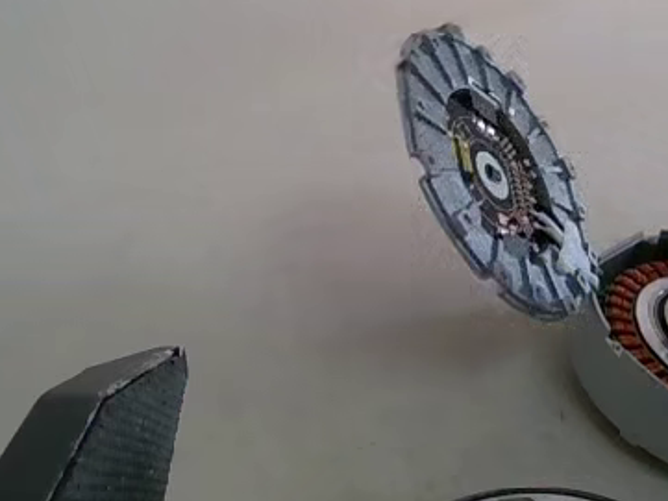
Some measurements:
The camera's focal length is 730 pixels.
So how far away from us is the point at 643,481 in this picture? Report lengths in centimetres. 20.1 centimetres or so.
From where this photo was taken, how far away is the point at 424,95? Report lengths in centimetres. 19.2 centimetres, roughly.
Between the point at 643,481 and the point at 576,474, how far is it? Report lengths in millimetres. Close to 20 millimetres.
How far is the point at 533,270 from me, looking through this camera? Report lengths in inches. It's roughly 7.6 inches from the lens.
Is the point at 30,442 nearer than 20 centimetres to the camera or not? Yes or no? Yes
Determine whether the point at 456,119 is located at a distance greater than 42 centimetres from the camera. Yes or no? No
